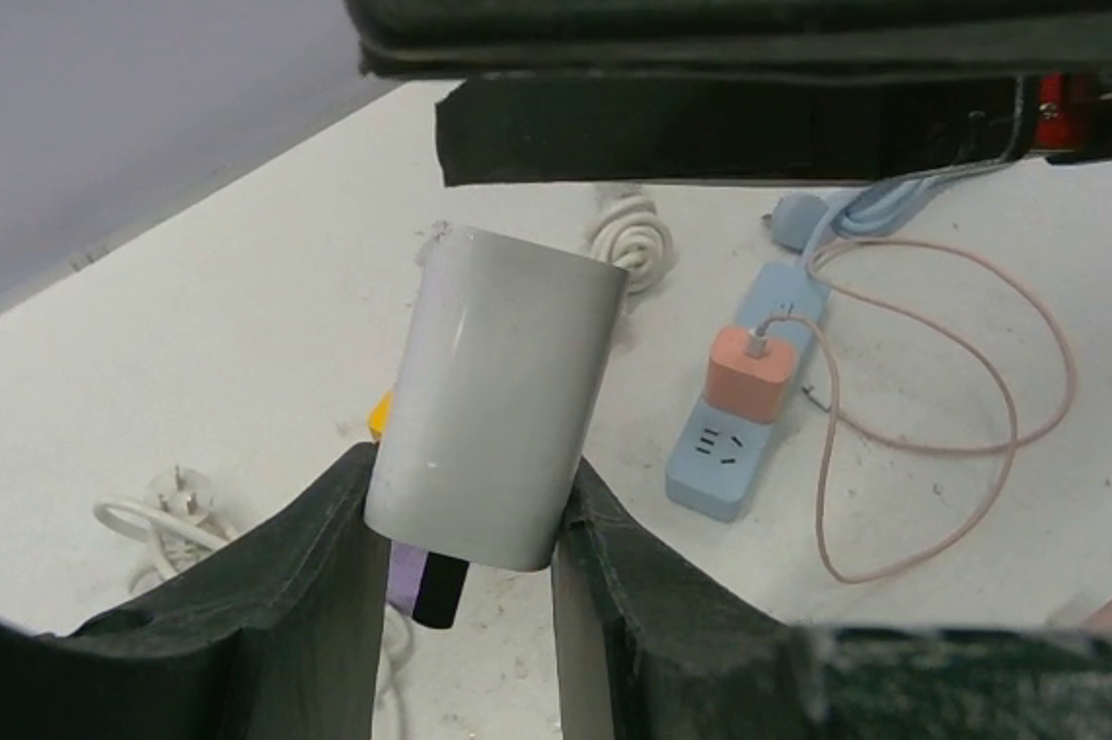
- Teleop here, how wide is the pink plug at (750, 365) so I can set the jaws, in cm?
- Around 4.0 centimetres across.
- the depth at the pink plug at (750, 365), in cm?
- I'd say 43.6 centimetres.
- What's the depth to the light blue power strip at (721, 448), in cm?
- I'd say 45.7 centimetres.
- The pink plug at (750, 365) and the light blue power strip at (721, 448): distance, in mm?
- Estimated: 51 millimetres.
